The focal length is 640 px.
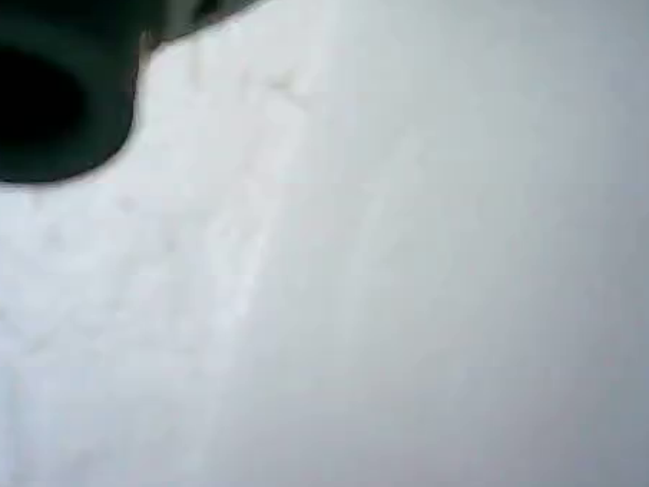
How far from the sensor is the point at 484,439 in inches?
10.27

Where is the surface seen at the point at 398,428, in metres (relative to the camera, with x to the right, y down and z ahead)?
(0.029, 0.073, 0.257)

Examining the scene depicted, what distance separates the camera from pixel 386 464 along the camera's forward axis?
25.9 cm

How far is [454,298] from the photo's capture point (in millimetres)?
249

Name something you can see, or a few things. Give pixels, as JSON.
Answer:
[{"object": "held sleeve", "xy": [3, 92]}]

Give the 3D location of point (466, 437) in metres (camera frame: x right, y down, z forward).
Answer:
(0.056, 0.076, 0.260)

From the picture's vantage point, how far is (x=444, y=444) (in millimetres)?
260

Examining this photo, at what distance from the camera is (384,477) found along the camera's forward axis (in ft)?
0.853

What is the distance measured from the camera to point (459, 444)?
0.854ft

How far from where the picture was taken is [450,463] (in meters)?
0.261

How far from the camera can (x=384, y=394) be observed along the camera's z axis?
0.254 metres
